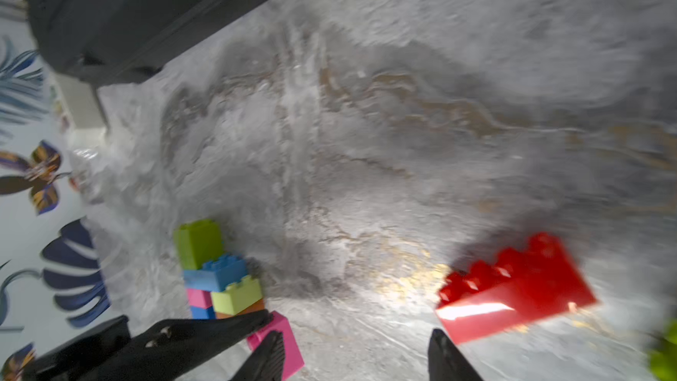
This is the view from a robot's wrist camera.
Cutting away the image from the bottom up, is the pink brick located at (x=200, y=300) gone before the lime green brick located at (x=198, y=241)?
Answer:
Yes
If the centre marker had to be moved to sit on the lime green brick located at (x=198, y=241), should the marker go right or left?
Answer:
Left
